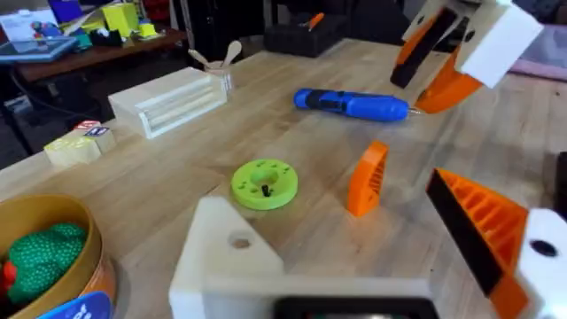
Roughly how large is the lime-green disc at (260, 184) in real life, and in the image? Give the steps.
Real size ~ 8.7 cm
Endpoints: (231, 184), (297, 184)
Apparent size = 297 - 231 = 66 px
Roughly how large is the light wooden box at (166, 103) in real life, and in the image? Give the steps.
Real size ~ 20.4 cm
Endpoints: (118, 121), (221, 84)
Apparent size = sqrt((221 - 118)**2 + (121 - 84)**2) = 109 px
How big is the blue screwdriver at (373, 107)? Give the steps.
Real size ~ 23.5 cm
Endpoints: (293, 99), (419, 112)
Apparent size = sqrt((419 - 293)**2 + (112 - 99)**2) = 127 px
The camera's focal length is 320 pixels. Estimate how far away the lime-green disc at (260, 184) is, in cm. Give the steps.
Distance from the camera = focal length * real size / apparent size = 320 * 8.7 / 66 = 42.2 cm
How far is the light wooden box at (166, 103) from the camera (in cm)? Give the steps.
Distance from the camera = focal length * real size / apparent size = 320 * 20.4 / 109 = 59.9 cm
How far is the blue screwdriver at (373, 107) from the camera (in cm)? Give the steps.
Distance from the camera = focal length * real size / apparent size = 320 * 23.5 / 127 = 59.2 cm
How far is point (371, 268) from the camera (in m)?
0.336
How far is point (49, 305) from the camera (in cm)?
22.0
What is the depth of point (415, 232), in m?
0.372
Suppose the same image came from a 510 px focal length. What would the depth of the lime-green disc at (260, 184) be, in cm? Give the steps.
Distance from the camera = focal length * real size / apparent size = 510 * 8.7 / 66 = 67.2 cm
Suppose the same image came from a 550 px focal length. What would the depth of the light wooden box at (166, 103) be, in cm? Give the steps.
Distance from the camera = focal length * real size / apparent size = 550 * 20.4 / 109 = 102.9 cm
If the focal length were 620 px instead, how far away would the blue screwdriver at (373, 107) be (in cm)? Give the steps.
Distance from the camera = focal length * real size / apparent size = 620 * 23.5 / 127 = 114.7 cm
